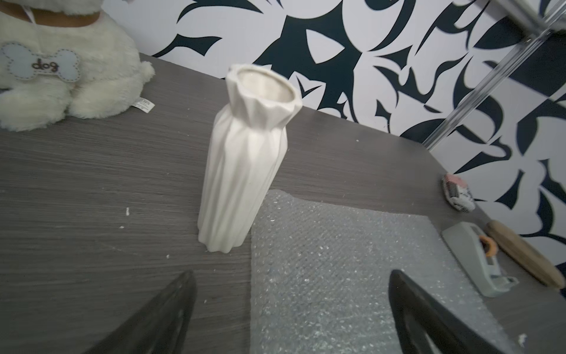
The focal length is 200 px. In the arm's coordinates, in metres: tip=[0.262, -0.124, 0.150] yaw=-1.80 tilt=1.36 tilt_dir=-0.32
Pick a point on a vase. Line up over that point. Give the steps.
Vase: pixel (248, 139)
Spot straight below the gripper: (227, 347)
Gap right in the picture ≈ -0.035 m (as if seen from straight overhead; perspective puts the point's pixel right of the landing spot)
Gap up in the picture ≈ 0.079 m
Picture right, in the arm's axes = (cos(yaw), sin(yaw)) = (cos(-1.80), sin(-1.80)) = (-0.227, -0.974)
Picture up, in the arm's axes = (-sin(yaw), cos(yaw)) = (0.974, -0.227)
Move = gap right · picture right + gap up · picture up = -0.035 · (-0.227, -0.974) + 0.079 · (0.974, -0.227) = (0.085, 0.016) m
New position = tip + move = (0.262, -0.124) + (0.085, 0.016) = (0.347, -0.108) m
Distance to move = √(0.085² + 0.016²) = 0.086 m
Already lined up (within 0.02 m)? 0.086 ≥ 0.02, so no
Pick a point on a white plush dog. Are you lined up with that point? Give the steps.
White plush dog: pixel (101, 98)
Spot straight below the gripper: (227, 347)
Gap right in the picture ≈ -0.230 m
Gap up in the picture ≈ 0.223 m
Picture right, in the arm's axes = (cos(yaw), sin(yaw)) = (cos(-1.80), sin(-1.80)) = (-0.227, -0.974)
Picture up, in the arm's axes = (-sin(yaw), cos(yaw)) = (0.974, -0.227)
Move = gap right · picture right + gap up · picture up = -0.230 · (-0.227, -0.974) + 0.223 · (0.974, -0.227) = (0.269, 0.173) m
New position = tip + move = (0.262, -0.124) + (0.269, 0.173) = (0.531, 0.049) m
Distance to move = √(0.269² + 0.173²) = 0.320 m
Lined up (within 0.02 m)? 0.320 ≥ 0.02, so no
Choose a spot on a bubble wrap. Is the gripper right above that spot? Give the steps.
Bubble wrap: pixel (327, 252)
Spot straight below the gripper: (227, 347)
Gap right in the picture ≈ 0.116 m
Gap up in the picture ≈ 0.105 m
Picture right, in the arm's axes = (cos(yaw), sin(yaw)) = (cos(-1.80), sin(-1.80)) = (-0.227, -0.974)
Picture up, in the arm's axes = (-sin(yaw), cos(yaw)) = (0.974, -0.227)
Move = gap right · picture right + gap up · picture up = 0.116 · (-0.227, -0.974) + 0.105 · (0.974, -0.227) = (0.076, -0.137) m
New position = tip + move = (0.262, -0.124) + (0.076, -0.137) = (0.338, -0.261) m
Distance to move = √(0.076² + (-0.137)²) = 0.157 m
Lined up (within 0.02 m)? 0.157 ≥ 0.02, so no
